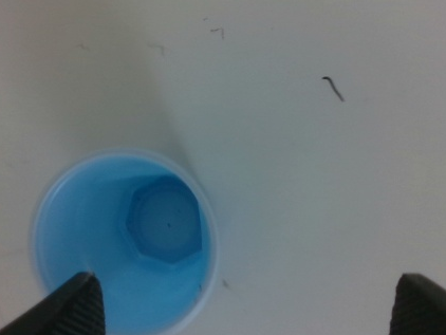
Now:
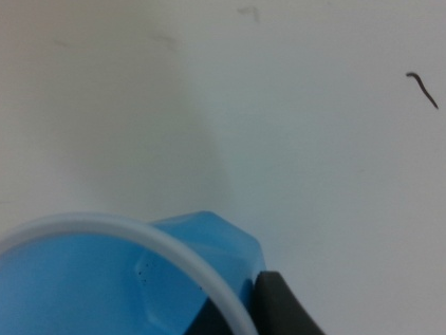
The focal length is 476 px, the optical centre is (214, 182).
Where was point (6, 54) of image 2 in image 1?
[41, 53]
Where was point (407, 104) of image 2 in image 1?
[323, 98]
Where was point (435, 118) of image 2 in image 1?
[343, 108]
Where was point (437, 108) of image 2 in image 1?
[343, 101]
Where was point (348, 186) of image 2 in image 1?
[283, 154]
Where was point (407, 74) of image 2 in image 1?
[323, 78]
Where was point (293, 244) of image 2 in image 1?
[244, 195]
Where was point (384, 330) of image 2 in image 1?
[306, 257]
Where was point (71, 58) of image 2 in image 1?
[89, 58]
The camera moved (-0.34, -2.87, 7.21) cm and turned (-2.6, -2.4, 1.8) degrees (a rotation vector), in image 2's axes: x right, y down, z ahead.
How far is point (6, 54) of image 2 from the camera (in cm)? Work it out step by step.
Match in image 1: (41, 53)
Lens distortion: small
With the camera's turn undone = (41, 53) rotated by (2.6, 2.4, -1.8) degrees = (57, 37)
Shift in x = 57 - 6 = 51 px
Pixels from centre = 57 - 214 = -157 px
Depth = (focal length × move right - pixels from centre × move ahead) / shift = (476 × (-0.34) - (-157) × 7.21) / 51 = (-161.84 - (-1131.97)) / 51 = 970.13 / 51 = 19.0 cm
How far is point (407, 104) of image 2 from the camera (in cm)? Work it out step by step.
Match in image 1: (323, 98)
Lens distortion: small
With the camera's turn undone = (323, 98) rotated by (2.6, 2.4, -1.8) degrees = (342, 71)
Shift in x = 342 - 407 = -65 px
Pixels from centre = 342 - 214 = 128 px
Depth = (focal length × move right - pixels from centre × move ahead) / shift = (476 × (-0.34) - 128 × 7.21) / (-65) = (-161.84 - 922.88) / (-65) = -1084.72 / (-65) = 16.7 cm
